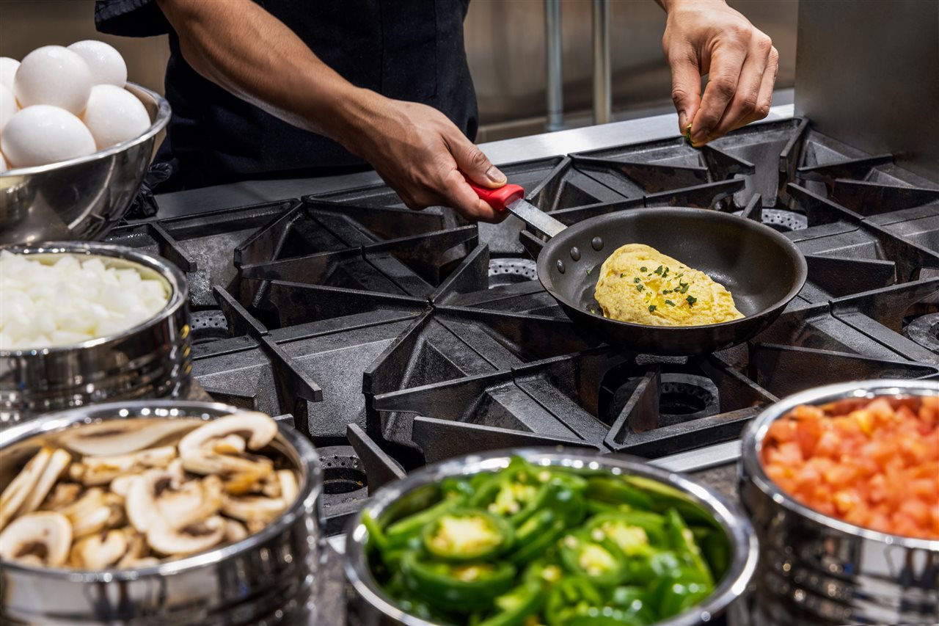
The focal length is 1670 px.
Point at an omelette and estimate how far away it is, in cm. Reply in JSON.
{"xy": [659, 290], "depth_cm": 113.7}
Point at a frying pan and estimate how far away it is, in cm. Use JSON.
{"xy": [681, 240], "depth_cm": 124.8}
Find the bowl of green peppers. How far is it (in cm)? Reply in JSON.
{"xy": [545, 544], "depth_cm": 71.0}
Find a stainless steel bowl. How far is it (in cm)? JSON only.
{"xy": [494, 461], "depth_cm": 76.5}
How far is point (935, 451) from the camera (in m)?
0.767
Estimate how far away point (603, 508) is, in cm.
74.1
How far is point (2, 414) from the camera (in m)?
0.858
